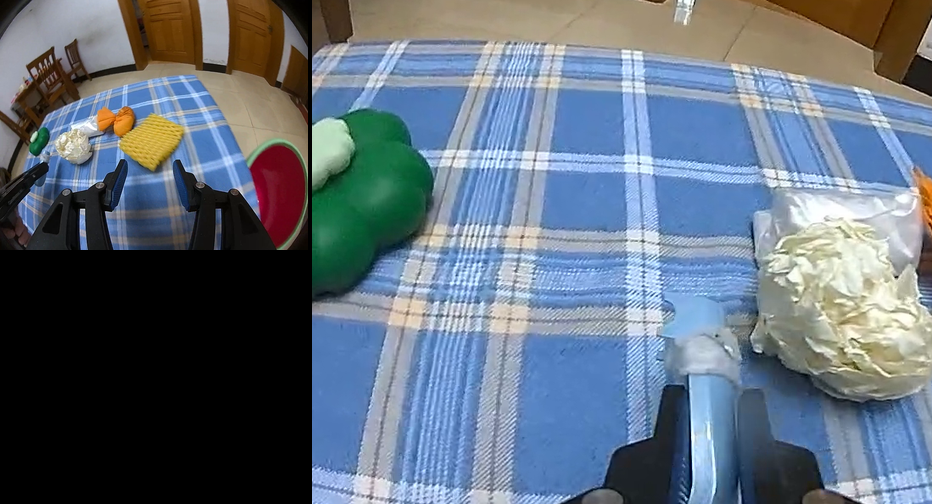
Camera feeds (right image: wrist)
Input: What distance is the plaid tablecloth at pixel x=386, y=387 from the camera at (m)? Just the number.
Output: 0.157
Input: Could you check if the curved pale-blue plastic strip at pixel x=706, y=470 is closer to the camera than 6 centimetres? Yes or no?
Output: no
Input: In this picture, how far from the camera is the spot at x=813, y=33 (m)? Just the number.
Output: 1.692
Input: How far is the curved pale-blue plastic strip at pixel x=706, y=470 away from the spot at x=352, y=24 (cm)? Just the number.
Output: 189.5
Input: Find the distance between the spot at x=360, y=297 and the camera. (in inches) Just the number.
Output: 7.0
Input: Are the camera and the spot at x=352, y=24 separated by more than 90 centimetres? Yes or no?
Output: yes
